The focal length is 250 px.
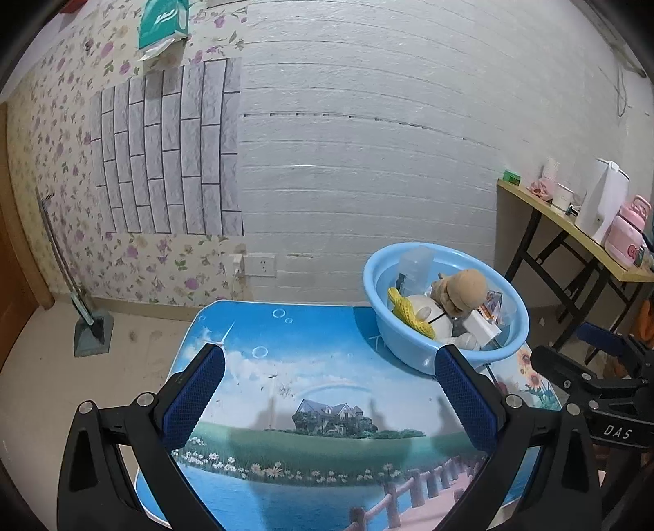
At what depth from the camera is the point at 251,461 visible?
195mm

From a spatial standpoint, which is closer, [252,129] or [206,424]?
[206,424]

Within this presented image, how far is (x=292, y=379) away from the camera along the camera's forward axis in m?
0.289

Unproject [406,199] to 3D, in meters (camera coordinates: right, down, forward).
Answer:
(0.254, -0.238, 0.759)

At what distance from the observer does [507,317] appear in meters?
0.310

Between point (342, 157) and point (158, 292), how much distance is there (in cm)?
93.4

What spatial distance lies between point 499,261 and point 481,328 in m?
0.891

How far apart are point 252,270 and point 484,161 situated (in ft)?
3.010

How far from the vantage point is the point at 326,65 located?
0.509 m

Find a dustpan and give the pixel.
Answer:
(90, 331)

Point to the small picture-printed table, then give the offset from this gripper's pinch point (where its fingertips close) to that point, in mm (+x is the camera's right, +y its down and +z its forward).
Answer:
(311,351), offset (-22, 72, 199)

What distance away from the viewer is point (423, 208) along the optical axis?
0.778m

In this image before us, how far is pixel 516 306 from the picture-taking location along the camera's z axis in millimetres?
304

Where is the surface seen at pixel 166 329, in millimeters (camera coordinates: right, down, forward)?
(-743, 262, 965)

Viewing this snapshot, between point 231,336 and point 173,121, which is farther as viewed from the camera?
point 173,121

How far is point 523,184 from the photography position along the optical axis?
2.245 feet

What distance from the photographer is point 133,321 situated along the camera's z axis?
96.3 cm

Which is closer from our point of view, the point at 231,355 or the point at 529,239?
the point at 231,355

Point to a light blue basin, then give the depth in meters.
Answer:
(376, 282), 0.327 meters

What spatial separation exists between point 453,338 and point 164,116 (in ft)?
2.937
